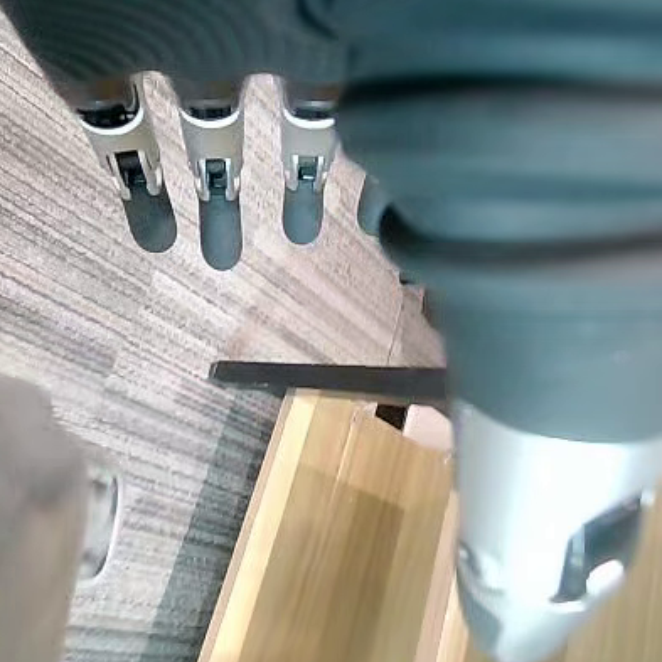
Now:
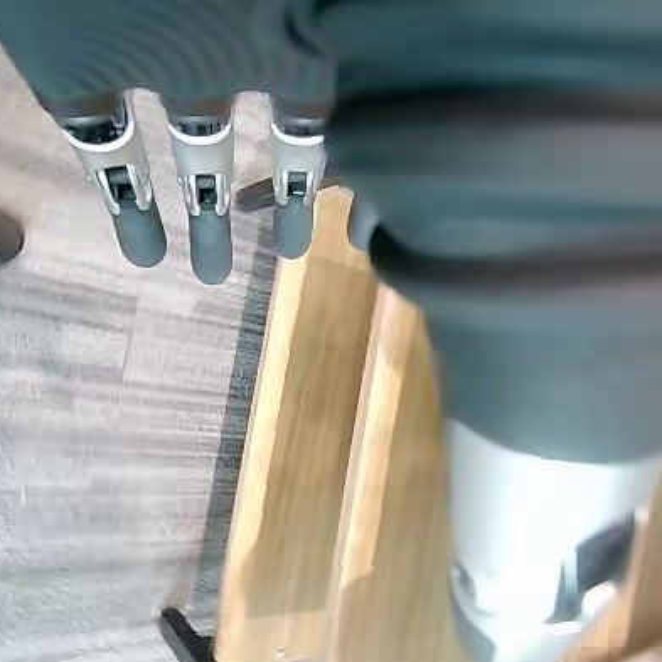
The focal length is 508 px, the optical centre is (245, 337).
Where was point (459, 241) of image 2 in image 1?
on the gripper
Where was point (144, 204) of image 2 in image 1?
moved
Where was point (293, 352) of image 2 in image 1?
[263, 603]
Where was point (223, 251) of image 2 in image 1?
moved
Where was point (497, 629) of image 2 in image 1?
on the gripper
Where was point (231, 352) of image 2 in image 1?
[169, 571]
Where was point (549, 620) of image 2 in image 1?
on the gripper
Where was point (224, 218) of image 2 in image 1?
moved
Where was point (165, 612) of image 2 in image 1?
out of view
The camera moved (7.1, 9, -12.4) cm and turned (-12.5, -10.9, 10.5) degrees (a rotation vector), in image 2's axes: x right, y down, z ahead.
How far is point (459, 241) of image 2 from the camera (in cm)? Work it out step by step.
Match in image 1: it moves with the camera, so can't triangulate
Depth by eye ≈ 5.5 cm
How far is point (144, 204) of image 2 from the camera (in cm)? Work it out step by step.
Match in image 1: it moved, so can't triangulate
Depth by eye ≈ 15.5 cm
